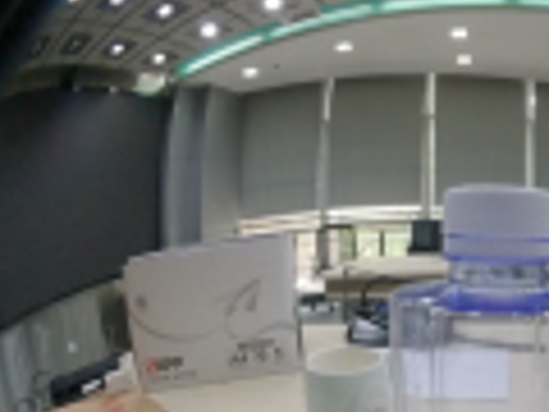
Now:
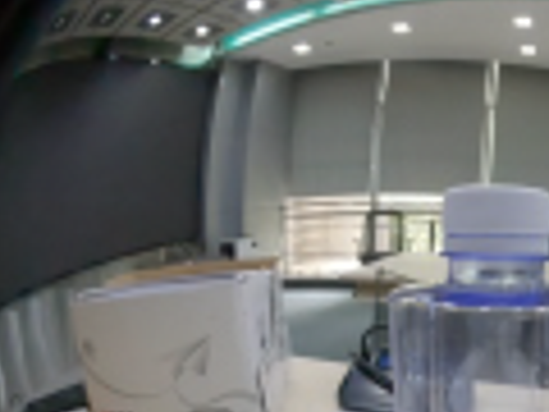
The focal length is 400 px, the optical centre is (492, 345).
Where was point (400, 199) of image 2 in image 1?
[348, 212]
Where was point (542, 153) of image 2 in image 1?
[481, 157]
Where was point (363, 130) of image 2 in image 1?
[310, 148]
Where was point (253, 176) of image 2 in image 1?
[208, 200]
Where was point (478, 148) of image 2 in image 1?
[420, 158]
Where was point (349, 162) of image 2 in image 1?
[298, 181]
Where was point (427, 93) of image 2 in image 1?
[369, 108]
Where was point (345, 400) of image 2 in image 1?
[354, 338]
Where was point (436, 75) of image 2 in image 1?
[377, 90]
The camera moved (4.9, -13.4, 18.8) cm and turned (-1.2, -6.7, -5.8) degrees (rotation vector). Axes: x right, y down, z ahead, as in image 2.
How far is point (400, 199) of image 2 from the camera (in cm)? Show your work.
In image 1: (348, 212)
Lens distortion: too large to triangulate
Estimated depth: about 479.0 cm
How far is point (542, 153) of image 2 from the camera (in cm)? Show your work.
In image 1: (481, 157)
Lens distortion: too large to triangulate
Estimated depth: about 467.0 cm
